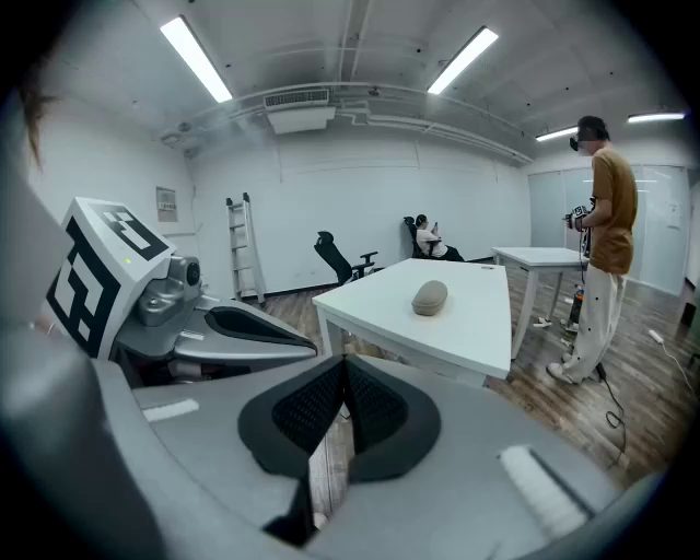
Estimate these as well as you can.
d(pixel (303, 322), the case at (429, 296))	6 ft
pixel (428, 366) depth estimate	1 ft
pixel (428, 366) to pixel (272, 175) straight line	10 ft
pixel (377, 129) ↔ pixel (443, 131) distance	4 ft
